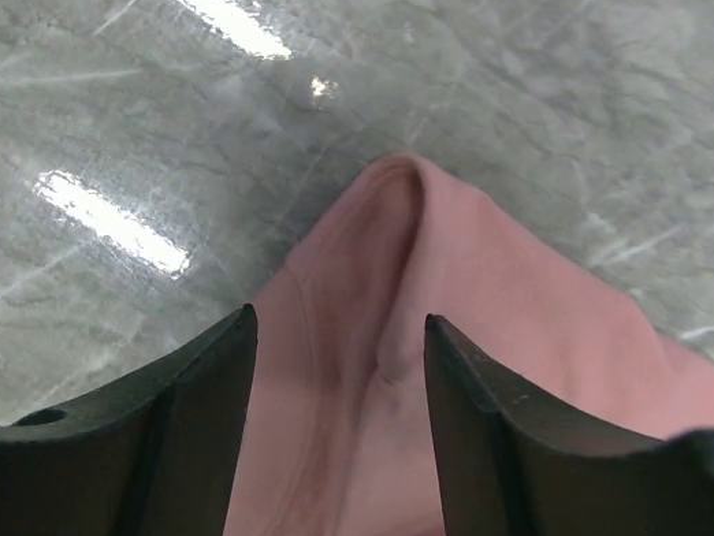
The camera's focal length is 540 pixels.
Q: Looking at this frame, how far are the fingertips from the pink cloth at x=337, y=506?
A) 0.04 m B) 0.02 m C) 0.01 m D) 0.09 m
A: D
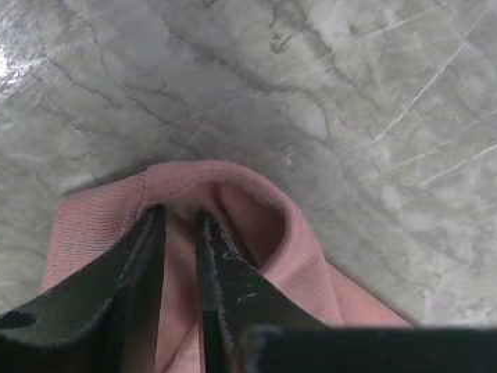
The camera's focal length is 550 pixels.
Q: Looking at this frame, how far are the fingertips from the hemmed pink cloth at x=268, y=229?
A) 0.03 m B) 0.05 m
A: A
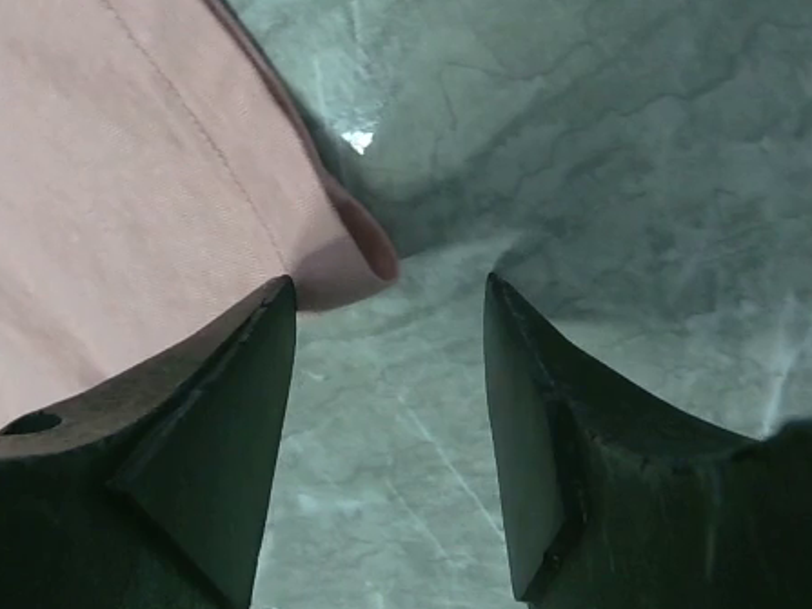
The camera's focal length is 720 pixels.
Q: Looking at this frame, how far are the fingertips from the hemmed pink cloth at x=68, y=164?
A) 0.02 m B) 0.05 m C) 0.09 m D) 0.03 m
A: C
